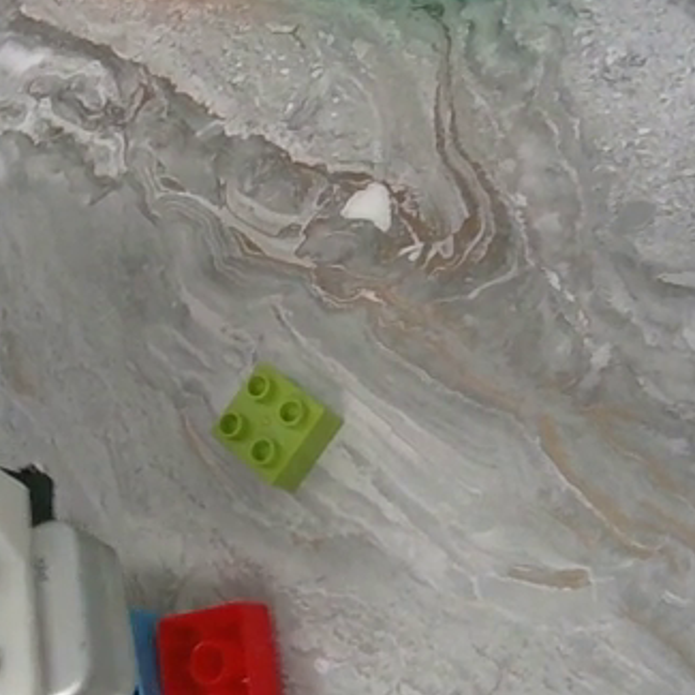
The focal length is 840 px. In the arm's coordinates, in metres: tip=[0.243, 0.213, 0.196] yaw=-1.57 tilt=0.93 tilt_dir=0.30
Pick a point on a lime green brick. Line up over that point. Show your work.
Lime green brick: at (279, 426)
Going straight down, the gripper lands at: (560, 658)
Gap right in the picture: about -0.081 m
Gap up in the picture: about 0.075 m
Picture right, in the arm's axes = (cos(yaw), sin(yaw)) = (cos(-1.57), sin(-1.57)) = (0.001, -1.000)
Picture up, in the arm's axes = (-sin(yaw), cos(yaw)) = (1.000, 0.001)
Move = gap right * picture right + gap up * picture up = -0.081 * (0.001, -1.000) + 0.075 * (1.000, 0.001) = (0.075, 0.081) m
New position = tip + move = (0.243, 0.213) + (0.075, 0.081) = (0.318, 0.294) m
Distance to move = sqrt(0.075^2 + 0.081^2) = 0.110 m
Lined up already (within 0.02 m)? 0.110 >= 0.02, so no
